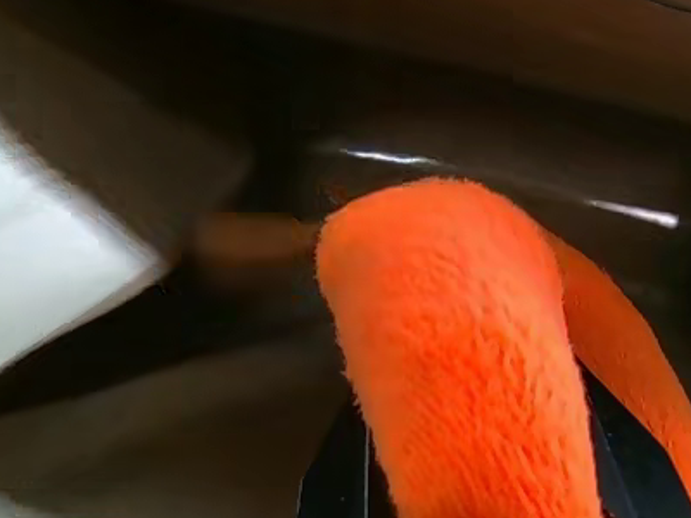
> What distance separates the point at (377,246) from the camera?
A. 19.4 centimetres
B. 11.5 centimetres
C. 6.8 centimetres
C
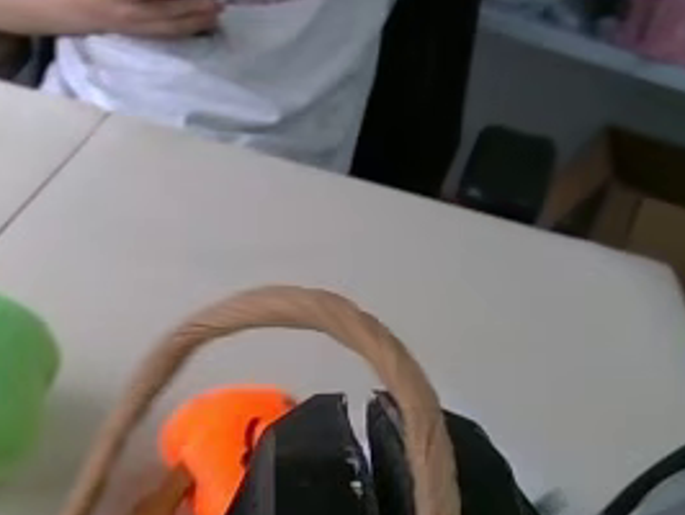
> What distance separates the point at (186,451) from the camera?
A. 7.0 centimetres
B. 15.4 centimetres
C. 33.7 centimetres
C
